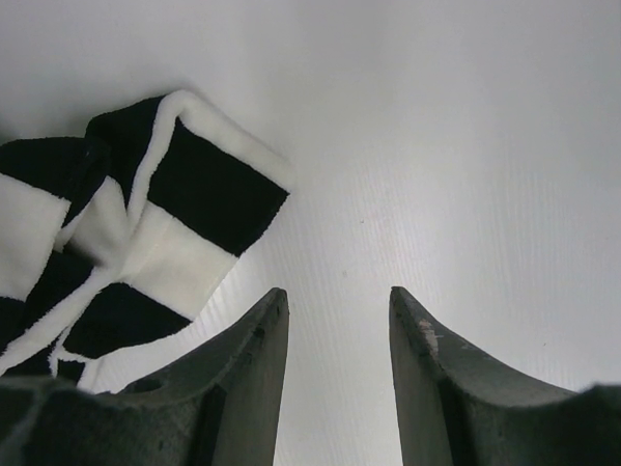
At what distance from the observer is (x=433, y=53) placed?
0.292m

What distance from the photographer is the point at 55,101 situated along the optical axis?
0.270 m

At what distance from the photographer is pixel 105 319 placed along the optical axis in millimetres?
278

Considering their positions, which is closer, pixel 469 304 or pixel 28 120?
pixel 28 120

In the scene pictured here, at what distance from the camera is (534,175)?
0.322 m

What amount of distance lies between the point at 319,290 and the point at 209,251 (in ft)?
0.267

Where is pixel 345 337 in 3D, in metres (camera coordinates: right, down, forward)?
(0.027, 0.078, 0.331)

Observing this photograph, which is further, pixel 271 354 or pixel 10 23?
pixel 10 23

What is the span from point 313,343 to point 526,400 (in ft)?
0.905

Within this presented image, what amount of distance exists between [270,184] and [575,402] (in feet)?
0.836

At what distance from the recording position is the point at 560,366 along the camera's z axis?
1.204 feet

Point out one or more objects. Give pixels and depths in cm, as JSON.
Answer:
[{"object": "table", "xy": [477, 144], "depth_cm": 31.1}, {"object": "cloth", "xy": [176, 187], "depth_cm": 27.9}]

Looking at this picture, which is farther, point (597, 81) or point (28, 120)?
point (597, 81)

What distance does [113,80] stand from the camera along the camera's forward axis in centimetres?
27.1

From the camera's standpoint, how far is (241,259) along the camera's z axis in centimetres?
30.7

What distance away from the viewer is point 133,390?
0.072 metres

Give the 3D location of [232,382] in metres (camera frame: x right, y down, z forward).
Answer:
(-0.013, 0.025, 0.075)

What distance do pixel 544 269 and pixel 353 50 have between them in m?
0.223
